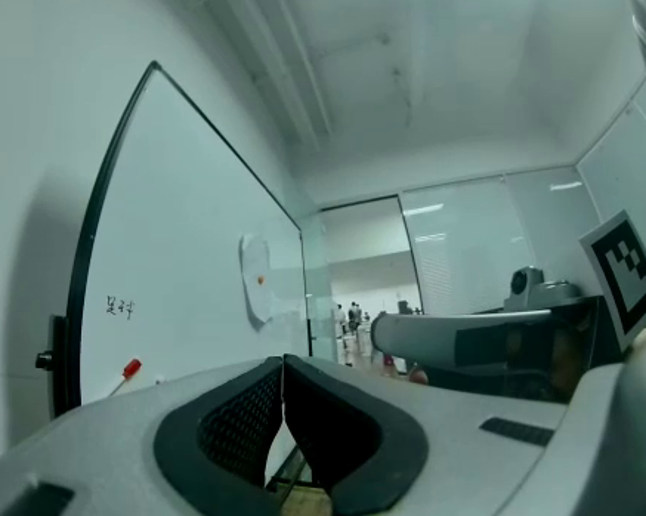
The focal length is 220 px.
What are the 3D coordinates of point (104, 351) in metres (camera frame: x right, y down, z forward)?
(-0.293, 0.138, 0.204)

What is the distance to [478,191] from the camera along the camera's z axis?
2.255 meters

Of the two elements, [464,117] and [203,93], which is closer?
[203,93]

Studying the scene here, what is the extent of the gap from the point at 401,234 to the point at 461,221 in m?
0.669

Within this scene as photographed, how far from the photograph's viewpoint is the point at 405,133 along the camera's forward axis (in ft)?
8.508

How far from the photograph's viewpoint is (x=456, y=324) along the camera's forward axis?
0.106 m

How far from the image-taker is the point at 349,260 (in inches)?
114.69

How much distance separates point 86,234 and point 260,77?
8.762 ft

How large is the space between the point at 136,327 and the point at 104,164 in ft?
0.898

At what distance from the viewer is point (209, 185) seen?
0.518 metres

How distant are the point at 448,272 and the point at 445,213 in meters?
0.617

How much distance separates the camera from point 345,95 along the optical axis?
8.039ft

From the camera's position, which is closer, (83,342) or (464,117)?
(83,342)

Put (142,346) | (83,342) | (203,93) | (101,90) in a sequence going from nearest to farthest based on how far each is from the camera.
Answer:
(83,342) < (142,346) < (101,90) < (203,93)

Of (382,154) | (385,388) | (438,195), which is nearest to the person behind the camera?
(385,388)

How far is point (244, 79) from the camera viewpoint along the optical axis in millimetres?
1754

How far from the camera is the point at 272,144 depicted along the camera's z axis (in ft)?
7.585

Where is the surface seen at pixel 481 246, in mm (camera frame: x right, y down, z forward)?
(1643, -105, 2163)

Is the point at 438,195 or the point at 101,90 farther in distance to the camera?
the point at 438,195

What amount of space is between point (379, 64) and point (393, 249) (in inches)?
85.19

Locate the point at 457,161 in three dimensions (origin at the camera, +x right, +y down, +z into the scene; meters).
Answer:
(1.605, -1.079, 2.378)

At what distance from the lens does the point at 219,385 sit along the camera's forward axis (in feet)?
0.240

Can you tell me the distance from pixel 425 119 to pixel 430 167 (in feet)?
2.547
